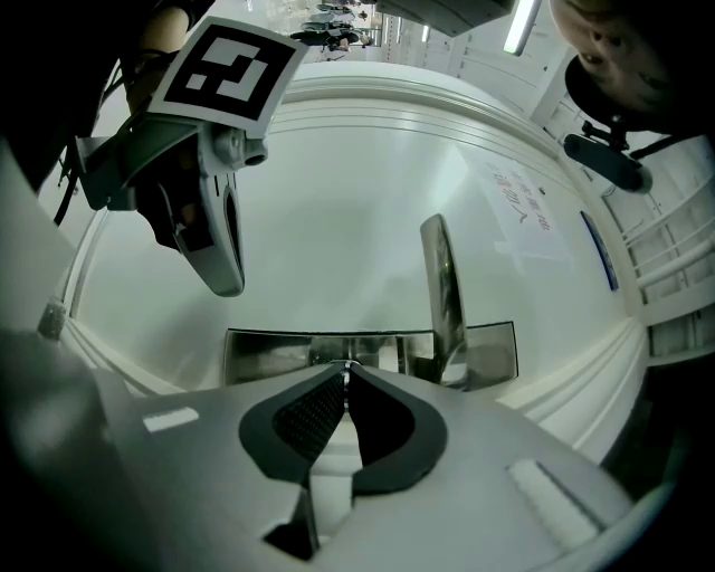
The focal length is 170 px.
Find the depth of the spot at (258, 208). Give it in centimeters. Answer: roughly 21.3 cm
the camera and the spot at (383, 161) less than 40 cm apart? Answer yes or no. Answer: yes
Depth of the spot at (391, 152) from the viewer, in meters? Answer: roughly 0.267 m
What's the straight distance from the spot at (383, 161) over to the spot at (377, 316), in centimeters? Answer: roughly 26.3 cm
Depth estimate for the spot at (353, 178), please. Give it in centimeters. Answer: roughly 23.7 cm
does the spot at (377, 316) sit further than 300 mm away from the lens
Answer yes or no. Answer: no
